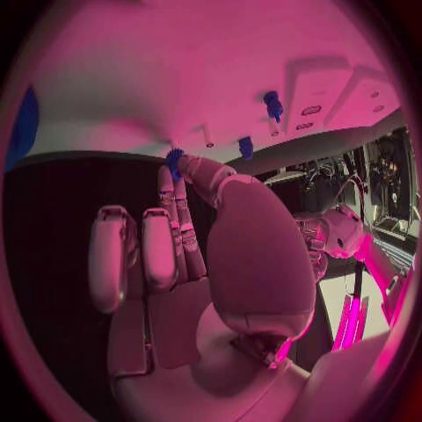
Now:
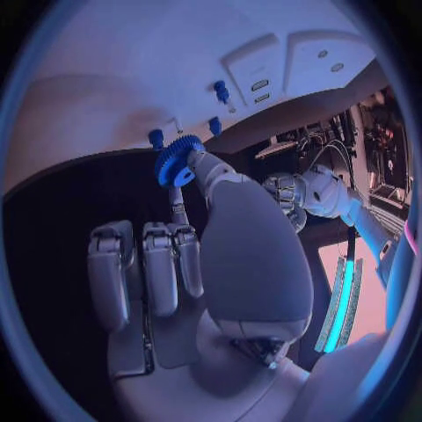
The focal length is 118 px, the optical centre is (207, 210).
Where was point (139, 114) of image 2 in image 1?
[160, 104]
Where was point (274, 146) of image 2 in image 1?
[283, 175]
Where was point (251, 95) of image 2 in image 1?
[297, 120]
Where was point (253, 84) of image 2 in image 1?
[306, 108]
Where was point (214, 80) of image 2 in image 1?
[267, 88]
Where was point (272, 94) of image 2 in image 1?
[314, 124]
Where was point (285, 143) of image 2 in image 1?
[293, 173]
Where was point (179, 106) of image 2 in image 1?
[216, 110]
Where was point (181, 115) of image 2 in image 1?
[213, 124]
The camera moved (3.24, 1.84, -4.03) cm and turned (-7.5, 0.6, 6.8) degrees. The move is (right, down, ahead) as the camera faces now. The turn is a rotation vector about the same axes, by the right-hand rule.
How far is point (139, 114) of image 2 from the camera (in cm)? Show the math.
Match in image 1: (160, 104)
Lens distortion: too large to triangulate
Depth by eye ~ 10.2 cm
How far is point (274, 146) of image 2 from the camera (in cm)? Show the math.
Match in image 1: (283, 175)
Lens distortion: too large to triangulate
Depth by eye ~ 128.5 cm
